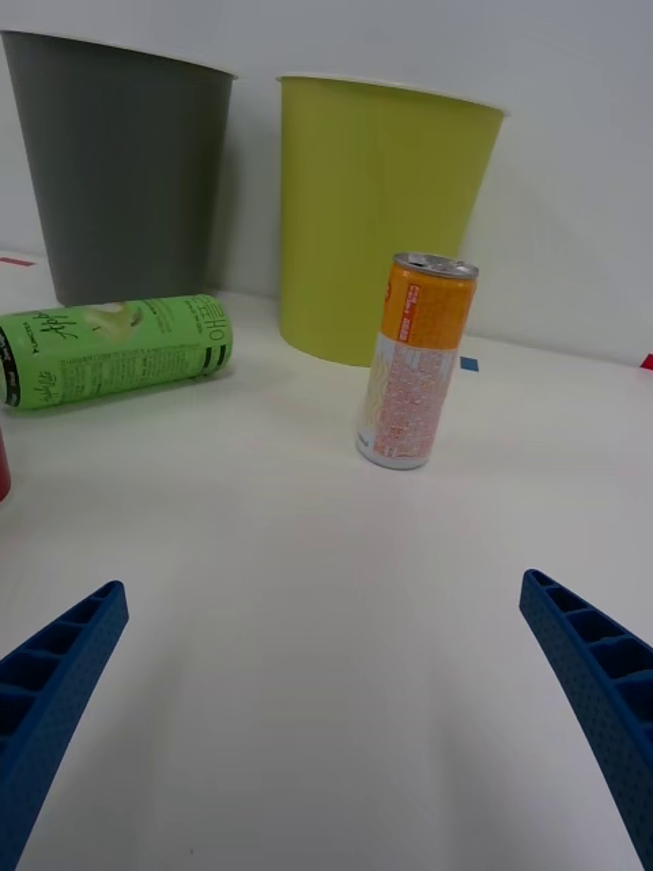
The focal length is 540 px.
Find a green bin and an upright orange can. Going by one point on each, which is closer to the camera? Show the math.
Green bin: pixel (389, 217), depth: about 43.6 cm
Upright orange can: pixel (415, 361), depth: about 32.1 cm
Comparison: 32.1 < 43.6
Closer to the camera: upright orange can
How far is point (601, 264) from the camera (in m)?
0.597
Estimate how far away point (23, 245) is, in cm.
68.5
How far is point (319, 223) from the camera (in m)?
0.455
